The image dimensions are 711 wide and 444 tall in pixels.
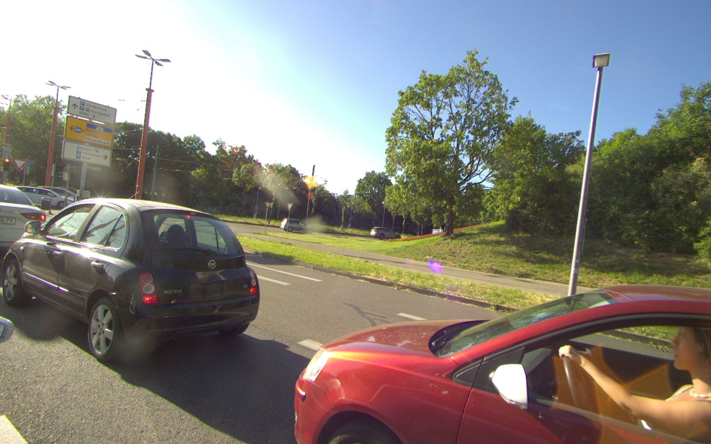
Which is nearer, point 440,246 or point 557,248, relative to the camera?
point 557,248

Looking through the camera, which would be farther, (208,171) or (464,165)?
(208,171)

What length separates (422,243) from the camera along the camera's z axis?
82.0ft

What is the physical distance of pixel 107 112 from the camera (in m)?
20.6

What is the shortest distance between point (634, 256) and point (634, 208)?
3.10 m

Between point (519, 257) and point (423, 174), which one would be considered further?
point (423, 174)

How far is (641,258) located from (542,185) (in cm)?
564

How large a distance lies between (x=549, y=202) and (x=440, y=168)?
727 centimetres

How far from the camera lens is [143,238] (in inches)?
139

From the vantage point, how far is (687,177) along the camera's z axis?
1670 centimetres

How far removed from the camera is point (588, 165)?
923 centimetres

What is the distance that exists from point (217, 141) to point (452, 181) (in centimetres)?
6694

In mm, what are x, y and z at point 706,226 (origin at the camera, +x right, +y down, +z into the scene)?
(14627, -236, 15315)

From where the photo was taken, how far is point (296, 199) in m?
76.9

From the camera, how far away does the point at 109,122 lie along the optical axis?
68.0ft

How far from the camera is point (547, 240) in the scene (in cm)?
1970

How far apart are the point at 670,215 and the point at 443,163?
10.6 m

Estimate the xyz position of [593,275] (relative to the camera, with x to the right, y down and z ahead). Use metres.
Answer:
(9.93, 1.78, 15.35)

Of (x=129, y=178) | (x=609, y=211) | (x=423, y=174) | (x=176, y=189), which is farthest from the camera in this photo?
(x=176, y=189)

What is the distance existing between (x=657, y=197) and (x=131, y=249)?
70.3ft

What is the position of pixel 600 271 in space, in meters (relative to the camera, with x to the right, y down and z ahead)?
(10.39, 1.62, 15.57)

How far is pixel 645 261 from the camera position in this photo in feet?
52.0

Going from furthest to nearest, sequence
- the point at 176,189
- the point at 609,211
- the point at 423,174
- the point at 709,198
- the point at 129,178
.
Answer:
the point at 176,189, the point at 129,178, the point at 423,174, the point at 609,211, the point at 709,198
